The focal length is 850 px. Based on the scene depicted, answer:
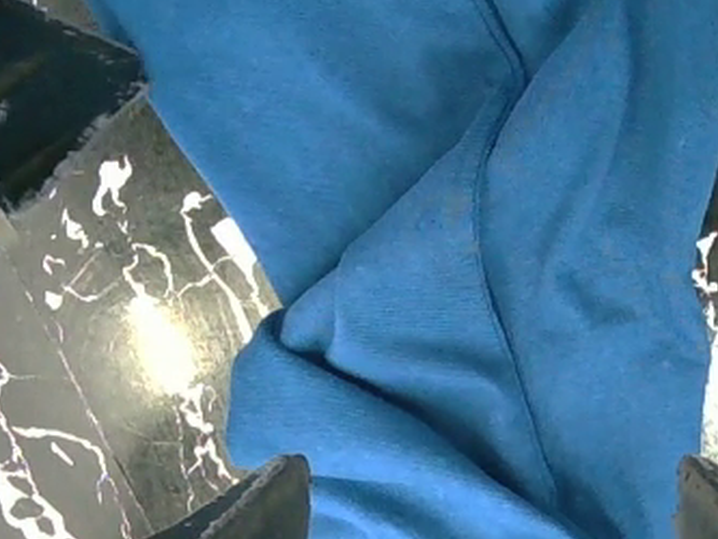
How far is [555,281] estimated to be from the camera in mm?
253

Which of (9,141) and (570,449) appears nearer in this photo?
(9,141)

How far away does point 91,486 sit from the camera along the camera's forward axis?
1.154 ft

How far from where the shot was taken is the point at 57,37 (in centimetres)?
25.2

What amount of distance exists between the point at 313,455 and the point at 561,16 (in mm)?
150

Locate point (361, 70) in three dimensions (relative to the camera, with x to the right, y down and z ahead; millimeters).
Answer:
(2, -59, 261)

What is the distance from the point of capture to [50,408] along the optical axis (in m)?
0.347

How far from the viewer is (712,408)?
0.262m

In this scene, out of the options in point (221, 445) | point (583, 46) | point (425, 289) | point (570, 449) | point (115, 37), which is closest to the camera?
point (583, 46)

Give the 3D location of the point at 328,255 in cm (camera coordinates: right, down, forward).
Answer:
(-0.9, -0.4, 28.3)

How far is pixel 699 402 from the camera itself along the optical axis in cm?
25.4

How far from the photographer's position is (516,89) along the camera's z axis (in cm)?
24.4

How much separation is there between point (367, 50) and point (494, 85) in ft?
0.129

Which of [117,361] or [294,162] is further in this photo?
[117,361]

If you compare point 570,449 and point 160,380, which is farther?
point 160,380

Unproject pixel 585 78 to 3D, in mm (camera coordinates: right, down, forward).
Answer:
(60, -51, 224)

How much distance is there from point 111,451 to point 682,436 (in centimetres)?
21.9

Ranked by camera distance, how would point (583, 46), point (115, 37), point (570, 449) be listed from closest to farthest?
point (583, 46) < point (570, 449) < point (115, 37)

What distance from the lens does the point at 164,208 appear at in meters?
0.308

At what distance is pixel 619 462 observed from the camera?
0.266 m

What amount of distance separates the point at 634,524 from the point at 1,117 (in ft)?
0.729

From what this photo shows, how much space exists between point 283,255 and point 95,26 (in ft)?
0.310

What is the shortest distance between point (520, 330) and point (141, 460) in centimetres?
16.6
